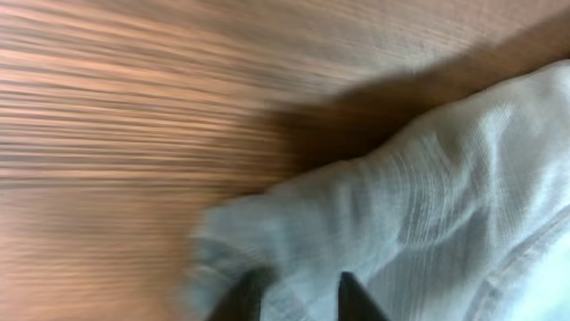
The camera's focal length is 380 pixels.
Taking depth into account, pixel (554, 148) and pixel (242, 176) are 14.2 centimetres apart.
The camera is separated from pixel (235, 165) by 12.1 centimetres.
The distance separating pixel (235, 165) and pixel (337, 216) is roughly 4.0 centimetres.
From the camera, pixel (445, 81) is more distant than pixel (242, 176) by 2.0 centimetres.
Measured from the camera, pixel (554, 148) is 16.4 centimetres away.
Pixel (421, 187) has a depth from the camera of 14.1 centimetres.
